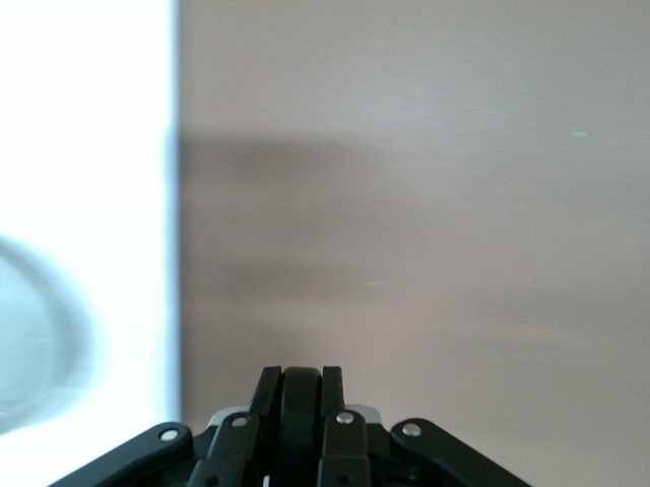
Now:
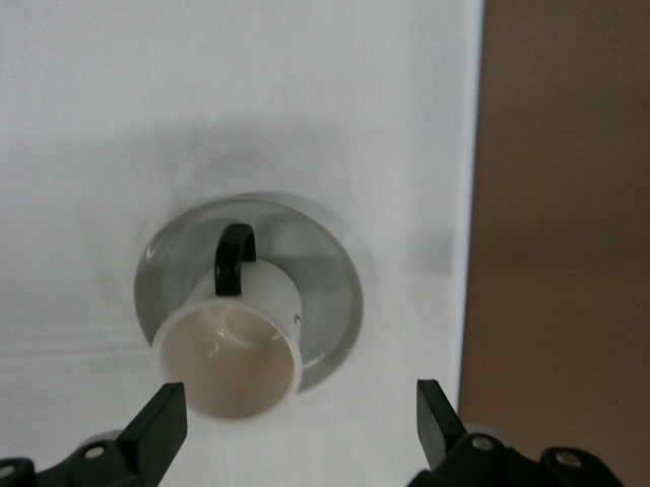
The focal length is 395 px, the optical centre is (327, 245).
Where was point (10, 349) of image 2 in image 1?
out of view
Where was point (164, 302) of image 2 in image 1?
out of view
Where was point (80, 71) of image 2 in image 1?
out of view
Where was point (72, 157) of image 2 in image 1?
out of view
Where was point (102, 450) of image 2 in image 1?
on the gripper
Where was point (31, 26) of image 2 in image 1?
out of view
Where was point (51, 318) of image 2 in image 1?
out of view
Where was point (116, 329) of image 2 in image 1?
out of view
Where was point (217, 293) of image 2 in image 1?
out of view
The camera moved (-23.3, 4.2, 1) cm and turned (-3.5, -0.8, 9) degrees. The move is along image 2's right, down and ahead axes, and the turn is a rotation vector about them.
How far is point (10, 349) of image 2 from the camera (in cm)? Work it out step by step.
Same point in image 1: out of view, so can't triangulate
Depth by eye: about 34.1 cm
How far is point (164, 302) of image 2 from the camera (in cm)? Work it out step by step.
Same point in image 1: out of view, so can't triangulate
Depth by eye: about 31.2 cm
